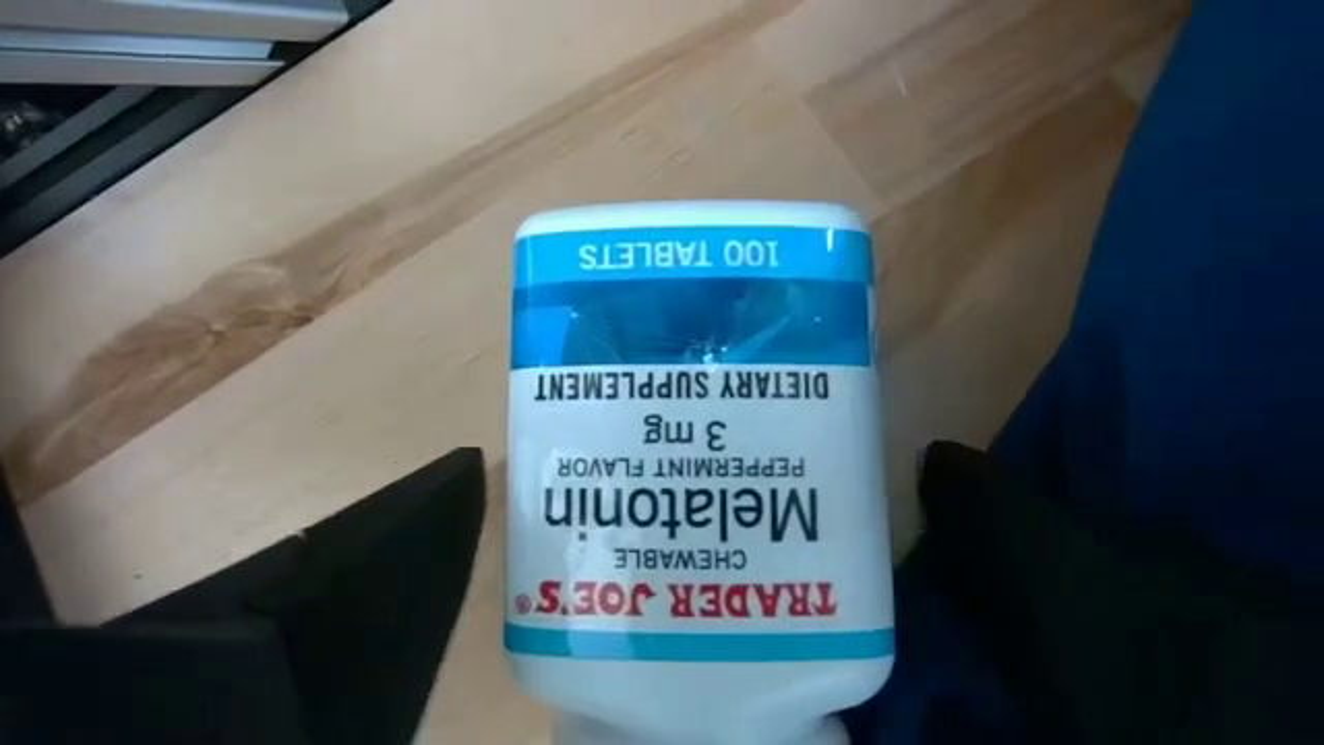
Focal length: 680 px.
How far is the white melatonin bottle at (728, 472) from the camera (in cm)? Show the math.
True size ≈ 4.9 cm
Opposite edges: (507, 472), (882, 472)
Size in the image = 882 - 507 = 375 px
Depth = focal length · true size / size in the image = 680 · 4.9 / 375 = 8.9 cm
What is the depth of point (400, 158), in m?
0.141
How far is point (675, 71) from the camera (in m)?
0.135
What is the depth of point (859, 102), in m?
0.129
